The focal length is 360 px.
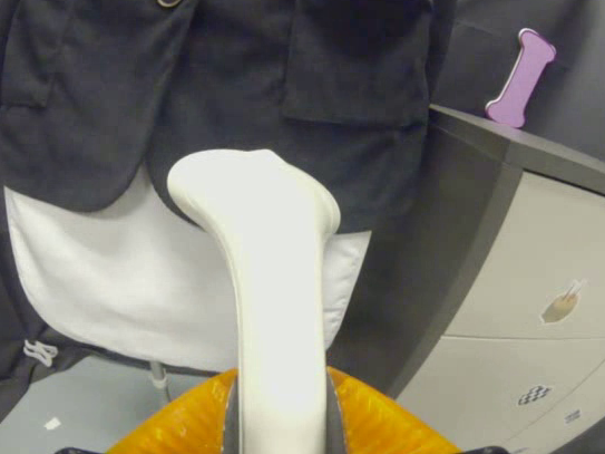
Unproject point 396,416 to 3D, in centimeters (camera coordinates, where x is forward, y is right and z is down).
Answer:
(9.9, 3.1, 7.1)

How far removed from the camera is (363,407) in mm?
108

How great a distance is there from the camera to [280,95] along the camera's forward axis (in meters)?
0.234

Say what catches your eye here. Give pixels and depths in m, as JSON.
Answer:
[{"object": "grey drawer cabinet", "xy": [567, 292], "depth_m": 0.225}, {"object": "white plastic garment steamer", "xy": [270, 314], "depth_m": 0.129}, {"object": "dark button-front jacket", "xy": [234, 25], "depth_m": 0.211}, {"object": "white undershirt", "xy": [100, 281], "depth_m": 0.261}]

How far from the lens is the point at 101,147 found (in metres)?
0.223

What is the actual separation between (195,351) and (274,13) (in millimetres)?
325

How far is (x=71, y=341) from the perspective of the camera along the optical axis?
1223 millimetres

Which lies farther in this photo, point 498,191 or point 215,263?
point 215,263

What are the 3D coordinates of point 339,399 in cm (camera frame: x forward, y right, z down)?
(11.4, 1.4, 7.1)

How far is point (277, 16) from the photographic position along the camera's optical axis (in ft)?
0.684

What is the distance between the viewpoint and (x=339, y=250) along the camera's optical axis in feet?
0.894

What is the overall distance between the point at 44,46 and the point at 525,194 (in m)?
0.368

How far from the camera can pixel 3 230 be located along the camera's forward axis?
0.839m

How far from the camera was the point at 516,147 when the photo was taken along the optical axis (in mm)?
170

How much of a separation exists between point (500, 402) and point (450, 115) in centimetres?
33.8

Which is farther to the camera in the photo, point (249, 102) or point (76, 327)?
point (76, 327)

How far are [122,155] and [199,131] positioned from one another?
5.9 cm

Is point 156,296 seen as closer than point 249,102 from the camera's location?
No
